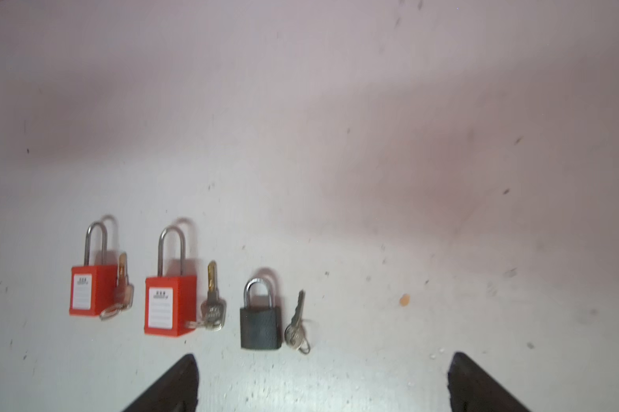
If a spotlight sweeping sideways lit the key at 296,340 first and then the shackle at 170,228, which way was it moving, left or right?

left

Which vertical edge of the frame is not the closest one to the shackle, left or right?

right

After applying np.flipud to the image, which would appear higher, the dark padlock or the shackle?

the dark padlock

Which of the key at 296,340 or the shackle would a wiper moving downward from the image's top border reach sooner?

the shackle

